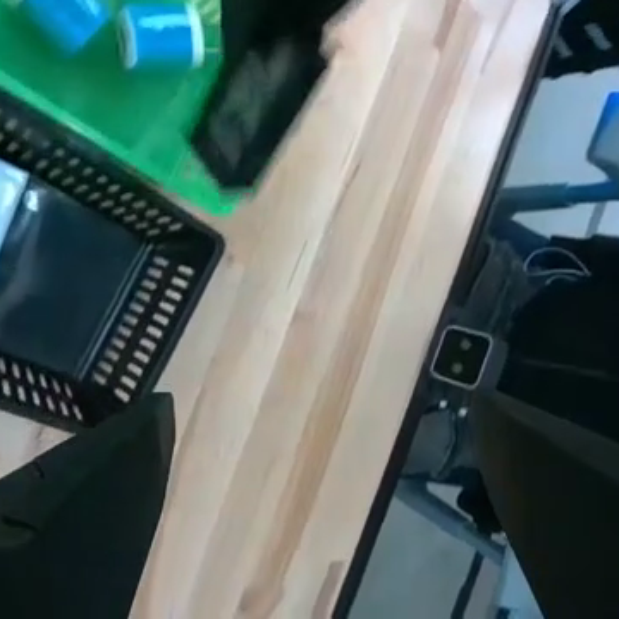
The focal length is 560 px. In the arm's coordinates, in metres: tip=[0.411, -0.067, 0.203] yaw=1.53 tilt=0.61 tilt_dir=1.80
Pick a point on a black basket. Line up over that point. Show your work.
Black basket: at (114, 265)
Going straight down, the gripper lands at: (63, 285)
Gap right in the image ≈ 0.027 m
Gap up in the image ≈ 0.008 m
Image right, in the arm's axes = (cos(yaw), sin(yaw)) = (cos(1.53), sin(1.53)) = (0.041, 0.999)
Image up, in the arm's axes = (-sin(yaw), cos(yaw)) = (-0.999, 0.041)
Move = gap right × image right + gap up × image up = 0.027 × (0.041, 0.999) + 0.008 × (-0.999, 0.041) = (-0.007, 0.027) m
Goal = tip + move = (0.411, -0.067) + (-0.007, 0.027) = (0.404, -0.040) m
Distance to move = √((-0.007)² + 0.027²) = 0.028 m
Lined up before moving (within 0.02 m)? 0.028 ≥ 0.02, so no
